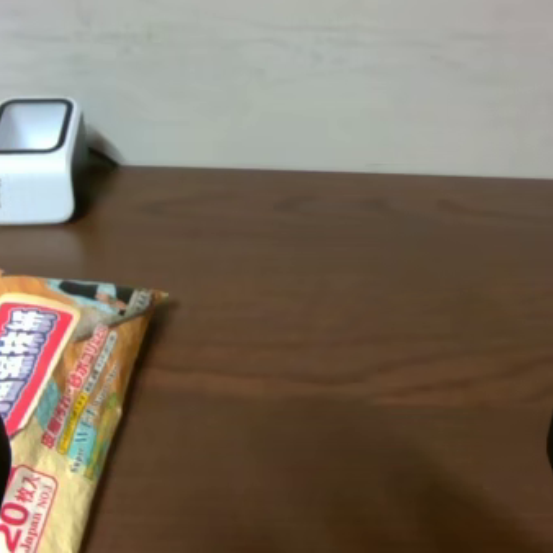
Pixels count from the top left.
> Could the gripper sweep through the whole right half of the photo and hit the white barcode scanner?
no
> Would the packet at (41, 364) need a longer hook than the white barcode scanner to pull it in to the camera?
no
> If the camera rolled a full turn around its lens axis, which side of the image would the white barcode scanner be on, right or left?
left
